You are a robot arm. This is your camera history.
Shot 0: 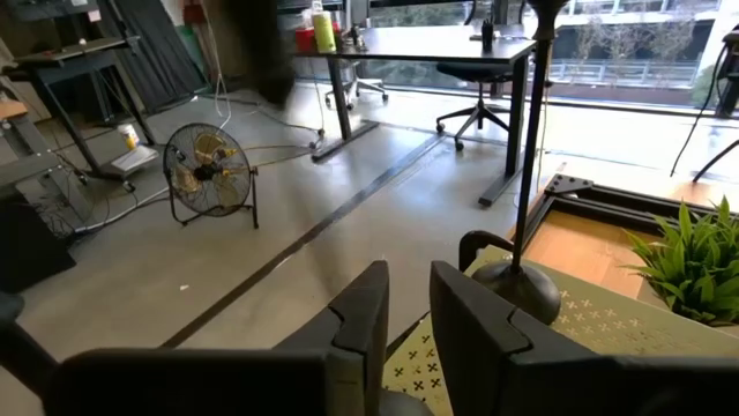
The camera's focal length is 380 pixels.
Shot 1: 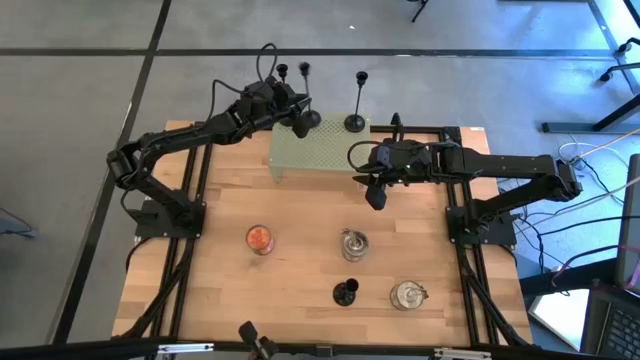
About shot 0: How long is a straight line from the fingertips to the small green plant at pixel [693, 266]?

Close to 33.2 cm.

